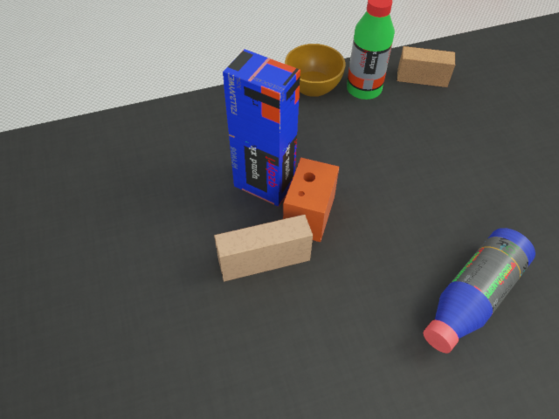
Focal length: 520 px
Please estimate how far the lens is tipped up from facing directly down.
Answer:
35 deg
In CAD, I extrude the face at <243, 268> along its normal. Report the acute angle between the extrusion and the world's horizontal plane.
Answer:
0 deg
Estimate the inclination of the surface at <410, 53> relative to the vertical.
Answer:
90 deg
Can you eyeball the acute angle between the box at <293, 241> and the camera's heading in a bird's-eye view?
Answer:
73 deg
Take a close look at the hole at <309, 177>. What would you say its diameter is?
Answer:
0.5 in
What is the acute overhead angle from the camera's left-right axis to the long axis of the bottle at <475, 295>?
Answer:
47 deg
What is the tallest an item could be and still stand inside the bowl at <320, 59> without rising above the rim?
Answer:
1.4 in
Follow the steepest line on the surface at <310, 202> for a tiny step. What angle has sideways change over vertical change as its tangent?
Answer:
90 deg
